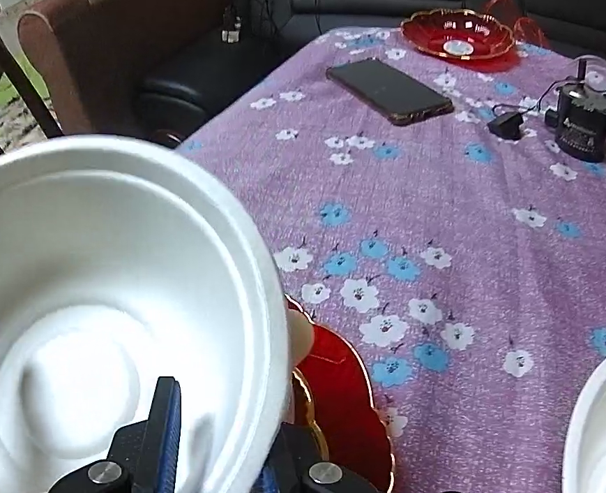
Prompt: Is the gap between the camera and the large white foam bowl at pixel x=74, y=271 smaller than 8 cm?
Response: Nope.

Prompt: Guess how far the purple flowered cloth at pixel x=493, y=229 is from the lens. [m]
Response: ~0.287 m.

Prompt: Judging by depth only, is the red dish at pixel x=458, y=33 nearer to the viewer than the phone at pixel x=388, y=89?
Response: Nope.

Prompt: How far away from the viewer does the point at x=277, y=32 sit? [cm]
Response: ~142.7 cm.

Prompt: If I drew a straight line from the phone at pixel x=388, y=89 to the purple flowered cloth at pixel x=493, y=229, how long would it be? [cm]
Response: ~22.7 cm.

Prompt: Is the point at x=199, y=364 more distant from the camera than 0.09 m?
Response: Yep.

